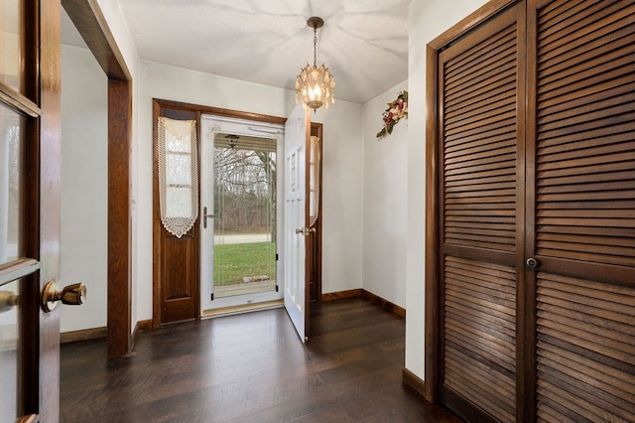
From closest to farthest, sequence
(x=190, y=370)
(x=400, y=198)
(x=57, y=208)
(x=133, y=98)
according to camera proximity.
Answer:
(x=57, y=208) < (x=190, y=370) < (x=133, y=98) < (x=400, y=198)

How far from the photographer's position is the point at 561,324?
3.70ft

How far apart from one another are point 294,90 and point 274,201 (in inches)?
50.4

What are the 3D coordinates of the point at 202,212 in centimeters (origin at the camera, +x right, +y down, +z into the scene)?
(-117, 2, 297)

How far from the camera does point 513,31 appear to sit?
1295mm

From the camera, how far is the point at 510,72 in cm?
131

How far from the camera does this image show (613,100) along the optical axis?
993mm

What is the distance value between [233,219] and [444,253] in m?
2.37

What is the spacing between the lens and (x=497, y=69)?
136cm

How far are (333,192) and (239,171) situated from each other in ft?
3.76

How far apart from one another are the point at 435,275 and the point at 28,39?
182 cm

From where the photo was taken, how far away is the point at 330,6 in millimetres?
1946

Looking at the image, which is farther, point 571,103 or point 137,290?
point 137,290

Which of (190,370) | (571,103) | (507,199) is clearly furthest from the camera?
(190,370)

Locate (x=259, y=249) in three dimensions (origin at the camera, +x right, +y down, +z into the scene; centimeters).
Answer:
(-69, 45, 346)

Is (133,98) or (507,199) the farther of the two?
(133,98)

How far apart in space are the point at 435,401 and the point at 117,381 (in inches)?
78.2

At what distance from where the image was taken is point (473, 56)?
1481 millimetres

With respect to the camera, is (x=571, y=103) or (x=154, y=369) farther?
(x=154, y=369)

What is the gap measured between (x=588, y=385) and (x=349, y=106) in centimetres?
332

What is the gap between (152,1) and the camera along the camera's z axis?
1925 mm

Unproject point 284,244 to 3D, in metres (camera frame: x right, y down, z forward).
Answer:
(-0.38, 0.38, 3.35)

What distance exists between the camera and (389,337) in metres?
2.55
